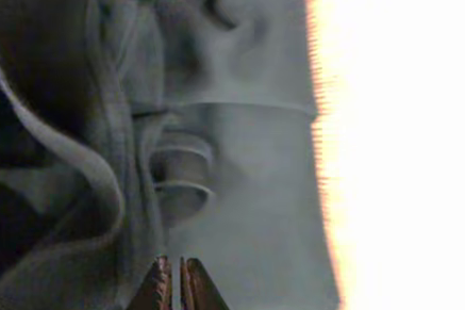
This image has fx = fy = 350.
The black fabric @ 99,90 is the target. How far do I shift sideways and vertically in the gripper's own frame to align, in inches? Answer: left by 1.4 / up by 1.3
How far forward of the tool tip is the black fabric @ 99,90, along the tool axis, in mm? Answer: 67
